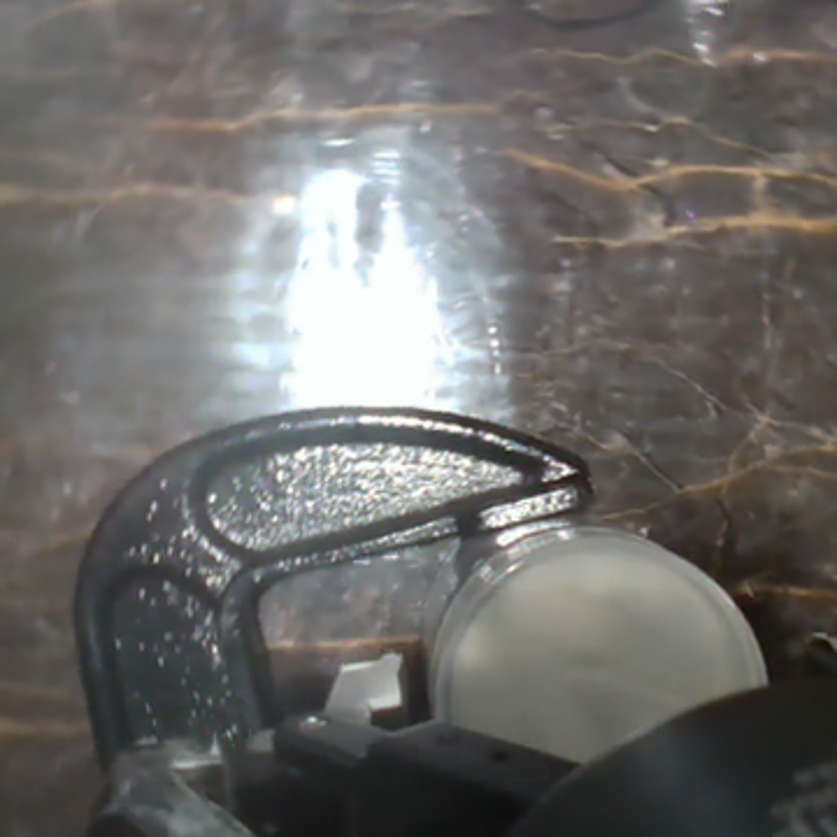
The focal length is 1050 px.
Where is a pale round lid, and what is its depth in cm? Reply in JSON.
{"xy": [594, 638], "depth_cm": 21.1}
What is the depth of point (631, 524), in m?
0.29
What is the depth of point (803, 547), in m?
0.29
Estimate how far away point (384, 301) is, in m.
0.29
